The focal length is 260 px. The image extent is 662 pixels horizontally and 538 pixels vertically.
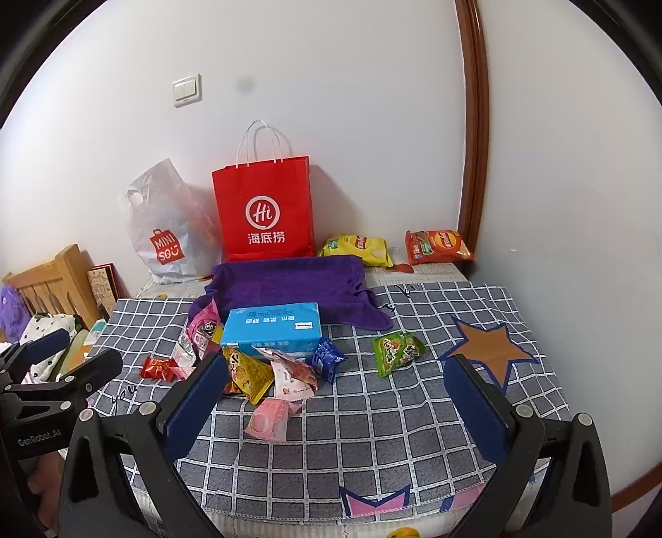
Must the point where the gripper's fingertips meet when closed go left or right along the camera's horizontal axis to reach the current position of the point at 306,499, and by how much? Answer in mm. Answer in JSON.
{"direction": "left", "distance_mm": 34}

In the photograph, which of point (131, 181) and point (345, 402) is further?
point (131, 181)

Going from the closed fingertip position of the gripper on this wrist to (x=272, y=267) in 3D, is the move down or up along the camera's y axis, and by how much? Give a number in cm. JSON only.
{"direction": "up", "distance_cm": 7.2}

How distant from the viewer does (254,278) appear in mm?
604

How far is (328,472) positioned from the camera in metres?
0.237

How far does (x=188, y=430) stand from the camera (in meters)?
0.066

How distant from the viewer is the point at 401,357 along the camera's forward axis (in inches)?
13.92

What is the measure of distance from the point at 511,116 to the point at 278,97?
0.594 metres

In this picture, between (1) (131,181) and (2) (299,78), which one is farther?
(1) (131,181)

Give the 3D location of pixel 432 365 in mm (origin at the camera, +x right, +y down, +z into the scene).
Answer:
(151, 130, 363)

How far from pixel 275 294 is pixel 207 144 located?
1.496ft

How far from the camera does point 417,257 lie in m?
0.654

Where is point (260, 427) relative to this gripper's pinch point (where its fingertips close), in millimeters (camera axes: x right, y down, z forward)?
(-92, 139, 133)

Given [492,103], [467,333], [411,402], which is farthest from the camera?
[492,103]

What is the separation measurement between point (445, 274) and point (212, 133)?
0.723 meters

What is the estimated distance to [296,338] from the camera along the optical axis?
1.186ft

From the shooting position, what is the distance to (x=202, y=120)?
518 millimetres

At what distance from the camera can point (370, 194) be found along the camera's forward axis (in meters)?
0.682

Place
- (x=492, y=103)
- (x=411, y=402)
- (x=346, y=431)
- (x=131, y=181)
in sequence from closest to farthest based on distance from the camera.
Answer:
(x=346, y=431)
(x=411, y=402)
(x=492, y=103)
(x=131, y=181)

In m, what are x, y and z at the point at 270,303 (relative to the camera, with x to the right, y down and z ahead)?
(-0.135, 0.045, 0.516)

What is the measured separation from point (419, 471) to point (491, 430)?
0.245m

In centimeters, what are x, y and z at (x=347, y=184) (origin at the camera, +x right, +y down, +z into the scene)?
(3.3, -26.5, 66.2)

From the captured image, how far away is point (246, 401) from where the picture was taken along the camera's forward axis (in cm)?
31.8

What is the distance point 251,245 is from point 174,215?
21.5 cm

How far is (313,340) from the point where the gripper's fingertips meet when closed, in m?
0.242

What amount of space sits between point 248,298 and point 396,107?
613 millimetres

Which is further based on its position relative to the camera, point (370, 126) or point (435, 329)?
point (370, 126)
